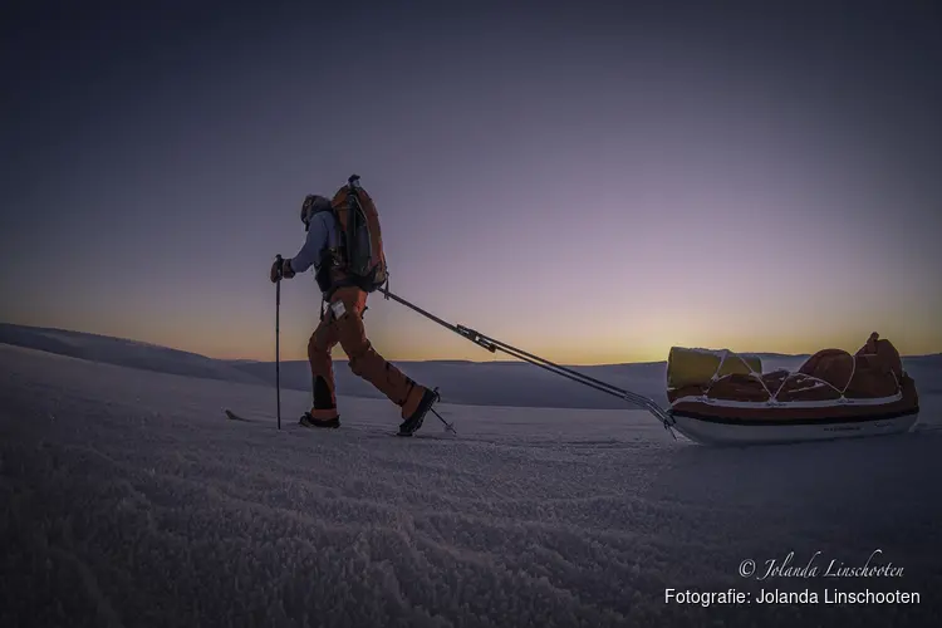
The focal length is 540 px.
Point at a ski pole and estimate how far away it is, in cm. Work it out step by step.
Position in the image: (278, 341)
Edge pixels: (278, 255), (279, 428)
Size in the image = sqrt((279 - 278)^2 + (428 - 255)^2) = 173 px
True size ≈ 124.1 cm
Depth = focal length * true size / size in the image = 540 * 124.1 / 173 = 387.4 cm
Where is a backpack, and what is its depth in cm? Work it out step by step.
Position in the image: (359, 238)
Edge pixels: (349, 178), (368, 292)
Size in the image = sqrt((368 - 349)^2 + (292 - 178)^2) = 116 px
True size ≈ 75.2 cm
Depth = focal length * true size / size in the image = 540 * 75.2 / 116 = 350.1 cm
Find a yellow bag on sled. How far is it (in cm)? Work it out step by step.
Position in the image: (705, 366)
Edge pixels: (667, 368), (761, 361)
Size in the image = sqrt((761 - 667)^2 + (368 - 361)^2) = 94 px
True size ≈ 53.1 cm
Depth = focal length * true size / size in the image = 540 * 53.1 / 94 = 305.0 cm
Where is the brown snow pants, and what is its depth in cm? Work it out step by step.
Position in the image: (358, 356)
Edge pixels: (325, 312), (402, 417)
Size in the image = sqrt((402 - 325)^2 + (417 - 312)^2) = 130 px
True size ≈ 82.8 cm
Depth = focal length * true size / size in the image = 540 * 82.8 / 130 = 343.9 cm
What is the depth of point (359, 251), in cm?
353.7
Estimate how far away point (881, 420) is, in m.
2.890
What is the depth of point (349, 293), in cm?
348.9
